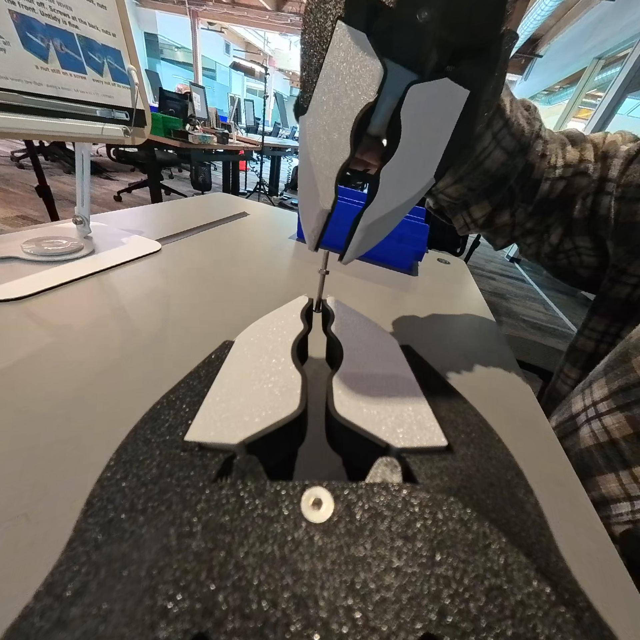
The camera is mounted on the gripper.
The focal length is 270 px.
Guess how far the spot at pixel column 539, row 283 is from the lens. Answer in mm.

3125 millimeters, roughly.

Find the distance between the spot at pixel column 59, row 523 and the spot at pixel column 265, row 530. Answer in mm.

~186 millimeters

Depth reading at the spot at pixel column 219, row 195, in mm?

The depth is 814 millimeters.

